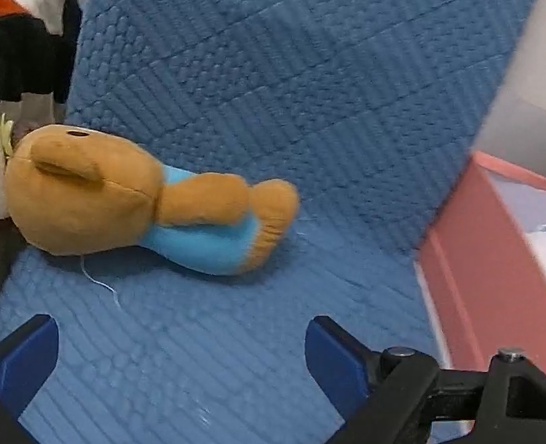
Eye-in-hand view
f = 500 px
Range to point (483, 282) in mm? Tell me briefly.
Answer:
The image puts point (483, 282) at a depth of 406mm.
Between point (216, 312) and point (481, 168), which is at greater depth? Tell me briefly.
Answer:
For point (216, 312) versus point (481, 168), the deeper object is point (481, 168).
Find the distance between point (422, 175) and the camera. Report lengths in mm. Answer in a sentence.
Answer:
The distance between the camera and point (422, 175) comes out to 433mm.
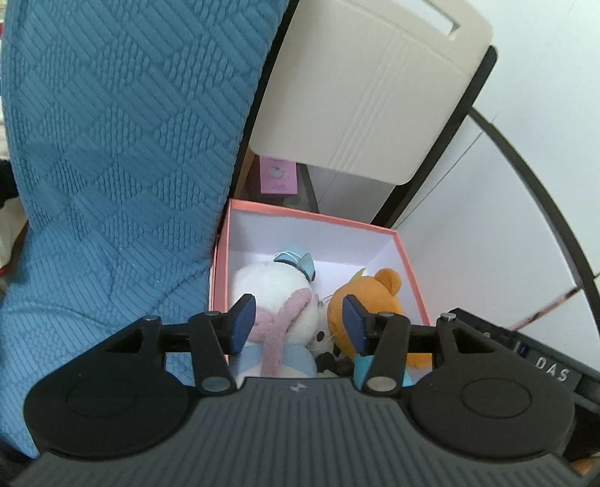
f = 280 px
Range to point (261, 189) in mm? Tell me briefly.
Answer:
The image puts point (261, 189) at a depth of 929mm.
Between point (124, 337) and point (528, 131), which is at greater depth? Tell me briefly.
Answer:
For point (124, 337) versus point (528, 131), the deeper object is point (528, 131).
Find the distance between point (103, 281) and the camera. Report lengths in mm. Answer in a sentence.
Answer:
The distance between the camera and point (103, 281) comes out to 365mm.
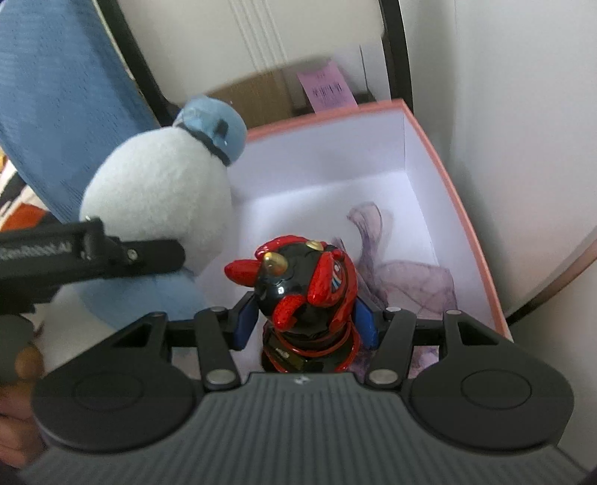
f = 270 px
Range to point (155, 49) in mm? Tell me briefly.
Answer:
The image puts point (155, 49) at a depth of 238mm.
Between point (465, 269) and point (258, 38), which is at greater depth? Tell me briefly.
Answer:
For point (465, 269) versus point (258, 38), the deeper object is point (258, 38).
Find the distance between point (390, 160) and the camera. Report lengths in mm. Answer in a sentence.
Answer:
The distance between the camera and point (390, 160) comes out to 336mm.
